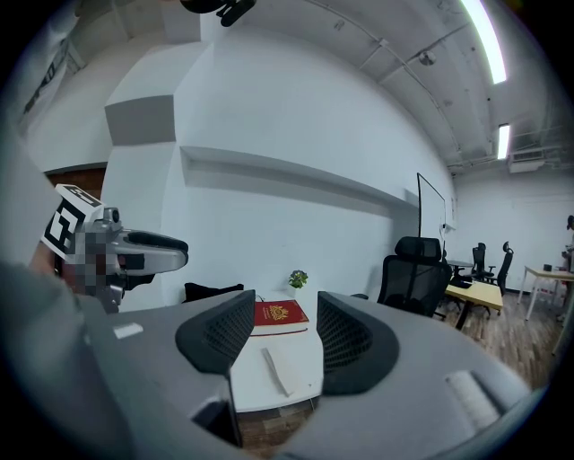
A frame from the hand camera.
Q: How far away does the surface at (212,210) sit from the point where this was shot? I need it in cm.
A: Somewhere near 65.0 cm.
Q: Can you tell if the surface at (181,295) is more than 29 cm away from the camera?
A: yes
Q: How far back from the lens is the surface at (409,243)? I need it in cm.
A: 77.8 cm from the camera.
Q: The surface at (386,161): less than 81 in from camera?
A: yes
